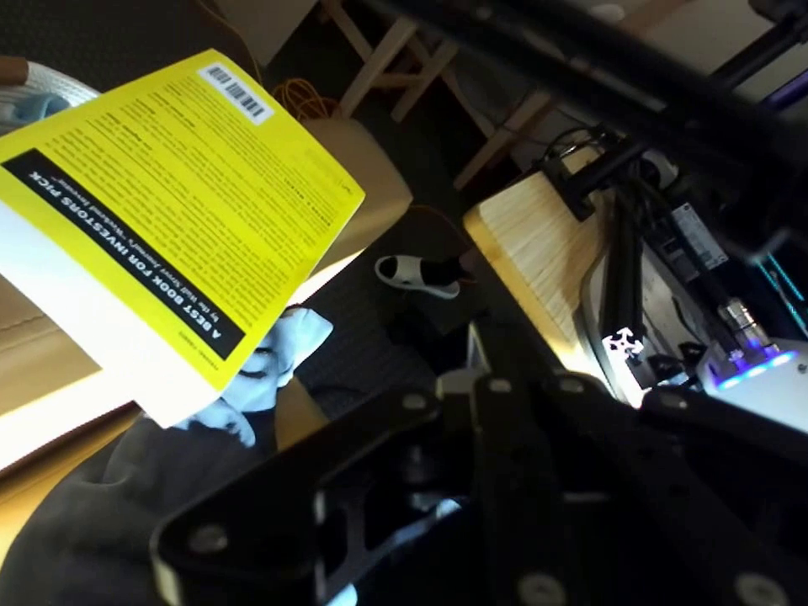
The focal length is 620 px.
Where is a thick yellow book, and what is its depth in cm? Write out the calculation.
Location: (178, 218)
Endpoints: (57, 113), (277, 317)
Span in pixels = √((277 - 57)² + (317 - 113)²) = 300 px
Real span ≈ 13.7 cm
Distance = focal length × real span / span in pixels = 620 × 13.7 / 300 = 28.3 cm
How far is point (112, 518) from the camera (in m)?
0.44
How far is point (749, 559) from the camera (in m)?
0.07
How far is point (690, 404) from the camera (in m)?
0.12
